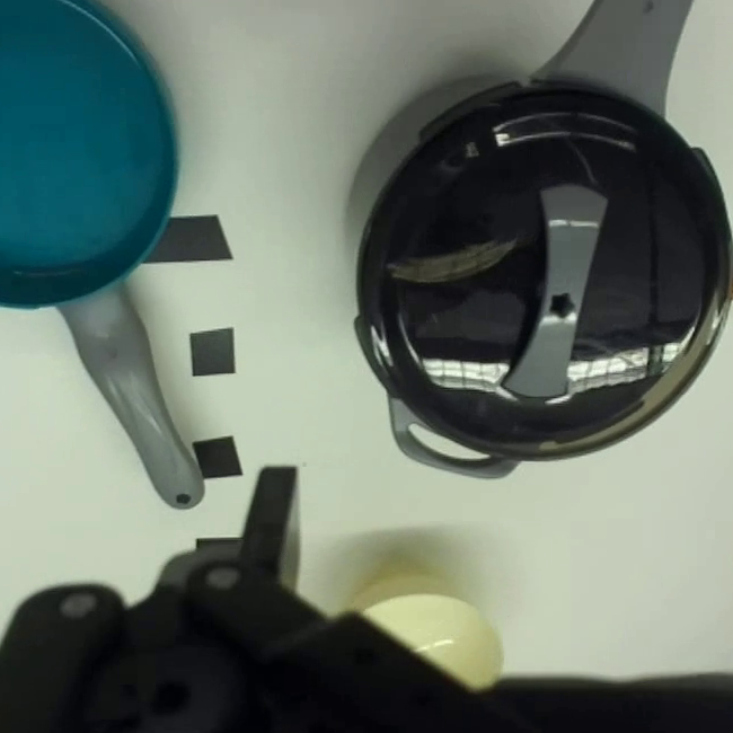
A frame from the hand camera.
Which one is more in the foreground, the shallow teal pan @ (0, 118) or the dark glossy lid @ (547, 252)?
The dark glossy lid
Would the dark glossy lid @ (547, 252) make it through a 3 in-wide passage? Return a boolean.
False
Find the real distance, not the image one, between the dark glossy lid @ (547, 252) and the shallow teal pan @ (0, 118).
7.8 in
